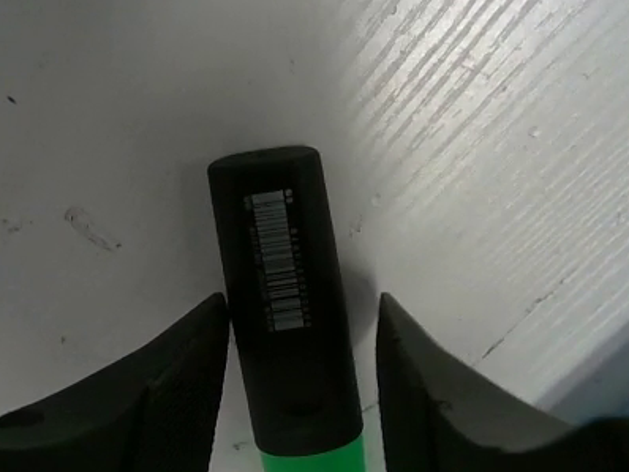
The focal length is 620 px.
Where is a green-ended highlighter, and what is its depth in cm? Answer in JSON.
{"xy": [269, 194], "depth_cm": 12.7}
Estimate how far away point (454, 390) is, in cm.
8.8
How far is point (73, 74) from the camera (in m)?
0.125
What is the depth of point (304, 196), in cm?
12.9
